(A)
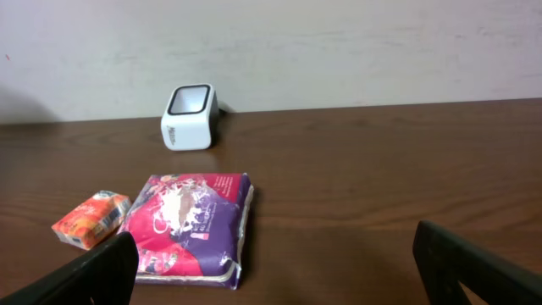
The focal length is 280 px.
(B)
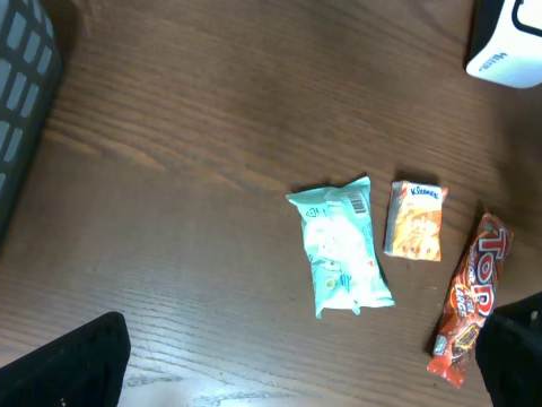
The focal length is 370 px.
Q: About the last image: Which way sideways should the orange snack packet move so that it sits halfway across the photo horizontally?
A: left
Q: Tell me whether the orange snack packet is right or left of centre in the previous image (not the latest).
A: left
